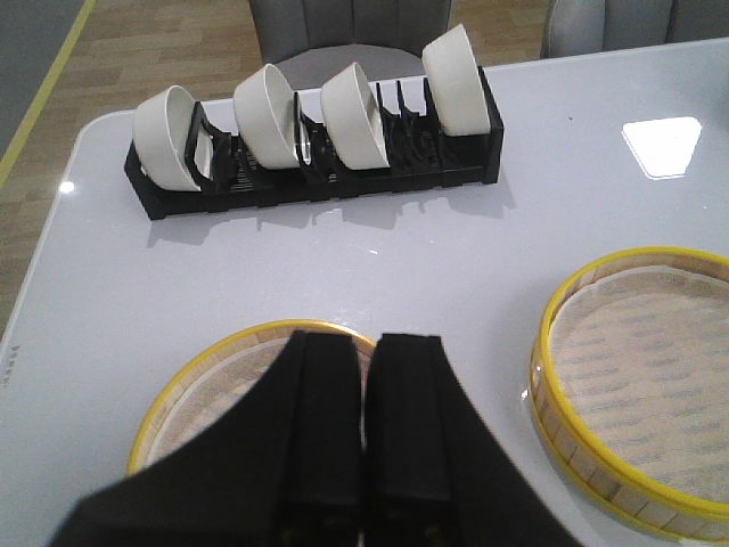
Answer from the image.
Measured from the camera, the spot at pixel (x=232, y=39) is 247.6 centimeters away.
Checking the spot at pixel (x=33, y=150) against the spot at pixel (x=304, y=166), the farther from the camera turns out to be the spot at pixel (x=33, y=150).
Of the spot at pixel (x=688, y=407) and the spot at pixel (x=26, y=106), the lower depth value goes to the spot at pixel (x=688, y=407).
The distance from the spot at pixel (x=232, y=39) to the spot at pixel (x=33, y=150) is 93.9 centimeters.
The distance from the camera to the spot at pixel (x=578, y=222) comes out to 58.7 centimeters.
